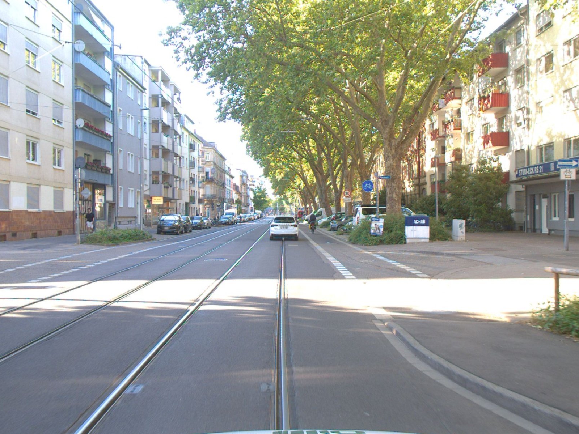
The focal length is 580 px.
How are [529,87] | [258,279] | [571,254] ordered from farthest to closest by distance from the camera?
[529,87] → [571,254] → [258,279]

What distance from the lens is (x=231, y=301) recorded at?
10.3 m

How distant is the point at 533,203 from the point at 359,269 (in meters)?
27.6

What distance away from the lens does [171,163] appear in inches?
2822

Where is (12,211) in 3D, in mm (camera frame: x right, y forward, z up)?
(-15417, 32473, 286)

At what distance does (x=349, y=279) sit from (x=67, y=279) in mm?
6913

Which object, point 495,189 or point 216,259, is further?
point 495,189

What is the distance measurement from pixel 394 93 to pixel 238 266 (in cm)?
2360

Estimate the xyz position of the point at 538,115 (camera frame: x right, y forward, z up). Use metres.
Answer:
(16.63, 39.07, 6.44)

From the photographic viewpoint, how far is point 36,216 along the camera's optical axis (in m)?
35.7

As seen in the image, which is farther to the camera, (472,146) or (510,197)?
(472,146)

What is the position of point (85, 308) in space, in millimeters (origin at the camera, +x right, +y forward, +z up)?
(-3421, 9810, -1464)

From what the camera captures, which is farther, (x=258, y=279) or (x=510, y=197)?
(x=510, y=197)

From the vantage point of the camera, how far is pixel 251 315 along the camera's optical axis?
29.3ft

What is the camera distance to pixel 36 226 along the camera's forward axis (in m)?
35.6

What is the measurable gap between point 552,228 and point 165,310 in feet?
108

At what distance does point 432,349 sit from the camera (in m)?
6.53

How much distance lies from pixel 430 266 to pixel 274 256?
20.4 feet

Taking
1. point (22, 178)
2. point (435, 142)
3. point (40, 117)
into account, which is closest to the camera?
point (22, 178)

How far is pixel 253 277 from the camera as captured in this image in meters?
14.3

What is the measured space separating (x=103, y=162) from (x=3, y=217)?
18.7 m

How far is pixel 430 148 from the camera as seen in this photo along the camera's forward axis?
67000mm

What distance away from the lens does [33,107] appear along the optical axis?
35.7m
